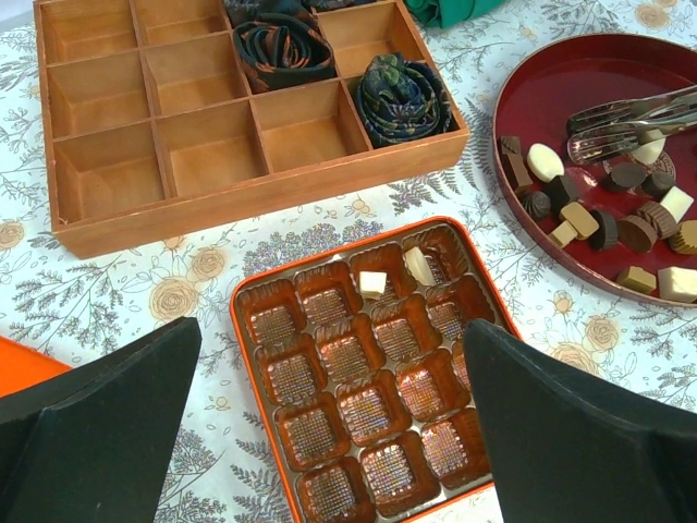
The camera sees the spot at [516, 230] at a depth of 422 mm.
The camera sees the spot at [200, 470] at a depth of 328 mm.
The camera sees the spot at [644, 498] at a depth of 64 mm.
